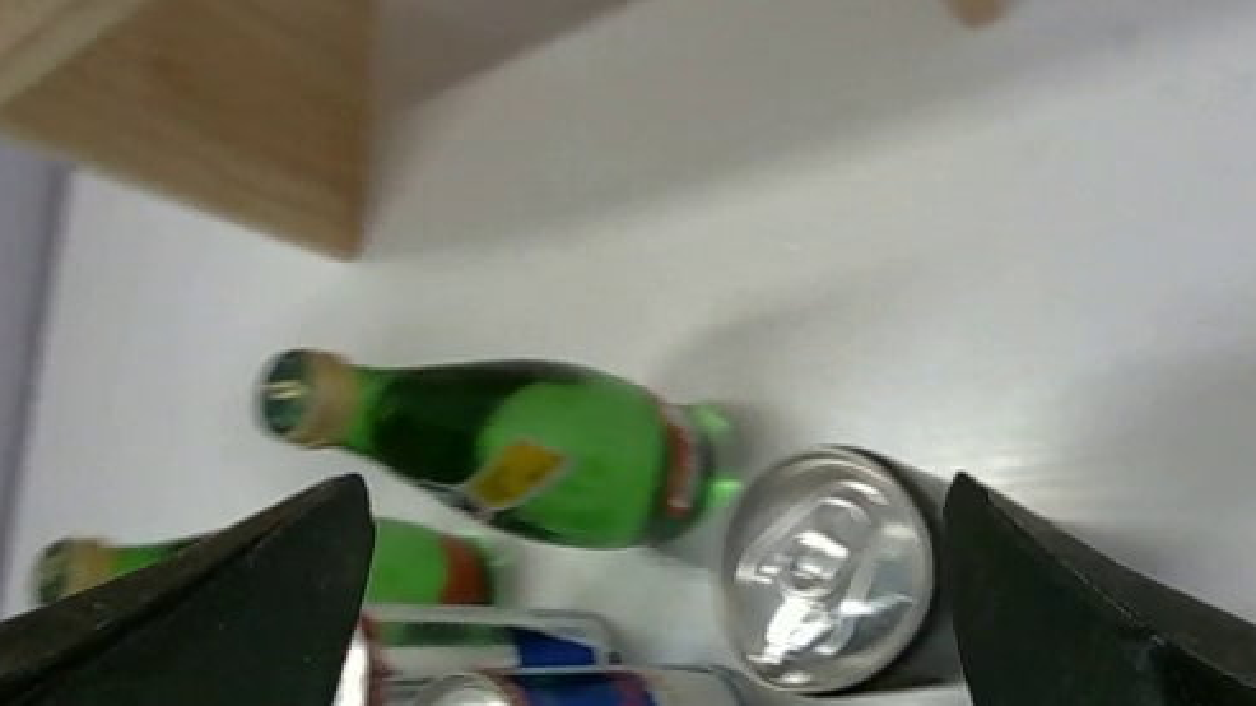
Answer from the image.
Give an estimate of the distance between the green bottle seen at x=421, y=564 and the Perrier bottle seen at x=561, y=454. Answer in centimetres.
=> Approx. 13.6 centimetres
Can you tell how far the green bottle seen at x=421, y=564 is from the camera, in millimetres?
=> Approx. 437 millimetres
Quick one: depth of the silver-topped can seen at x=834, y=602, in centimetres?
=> Approx. 21.7 centimetres
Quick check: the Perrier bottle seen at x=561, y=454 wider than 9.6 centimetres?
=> No
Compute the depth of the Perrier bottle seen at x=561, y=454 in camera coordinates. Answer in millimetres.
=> Approx. 337 millimetres
